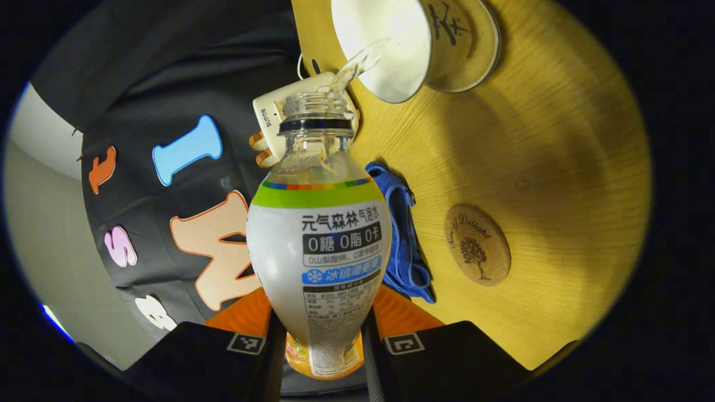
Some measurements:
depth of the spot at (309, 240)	0.070 m.
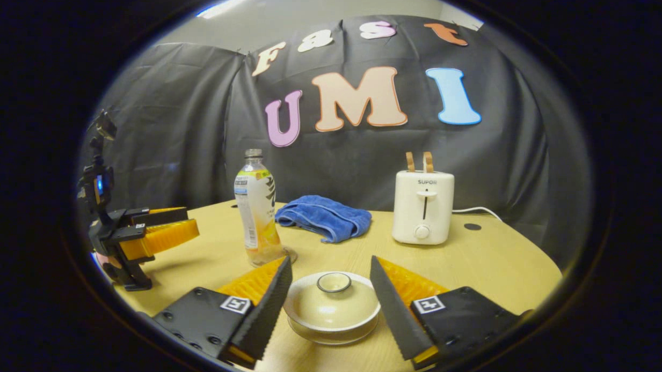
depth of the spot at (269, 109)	0.873 m.
